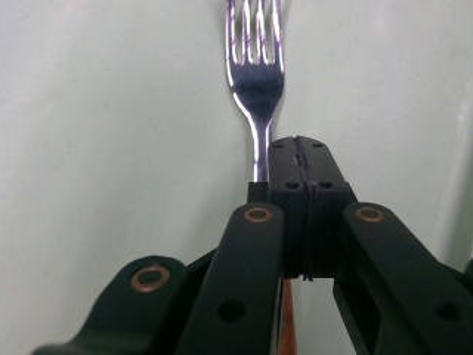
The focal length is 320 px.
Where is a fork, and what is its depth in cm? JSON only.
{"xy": [254, 70], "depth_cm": 13.6}
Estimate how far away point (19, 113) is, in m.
0.120
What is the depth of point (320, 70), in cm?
14.1
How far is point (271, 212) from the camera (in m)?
0.075
